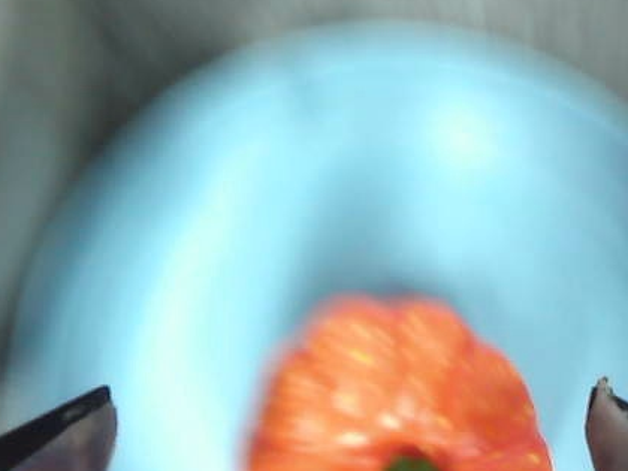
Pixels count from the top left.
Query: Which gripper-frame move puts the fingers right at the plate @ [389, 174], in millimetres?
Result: right 11; up 25; forward 96
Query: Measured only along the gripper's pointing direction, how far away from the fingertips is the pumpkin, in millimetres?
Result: 11
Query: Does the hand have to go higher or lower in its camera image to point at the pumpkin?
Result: down
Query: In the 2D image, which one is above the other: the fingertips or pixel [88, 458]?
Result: the fingertips
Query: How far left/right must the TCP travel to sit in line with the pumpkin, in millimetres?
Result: right 8
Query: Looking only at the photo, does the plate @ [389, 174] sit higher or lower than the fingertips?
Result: higher
